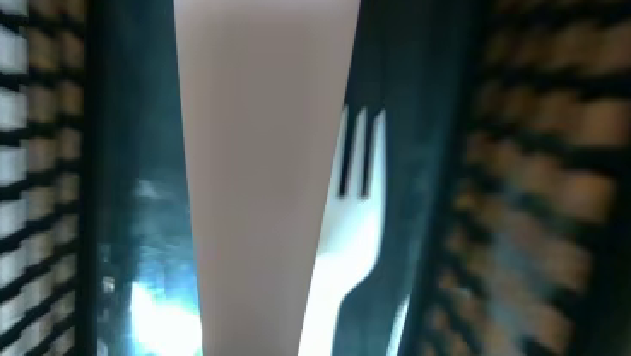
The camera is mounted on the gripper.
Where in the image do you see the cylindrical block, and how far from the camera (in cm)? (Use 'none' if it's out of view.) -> none
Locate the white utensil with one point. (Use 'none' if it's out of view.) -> x=265, y=127
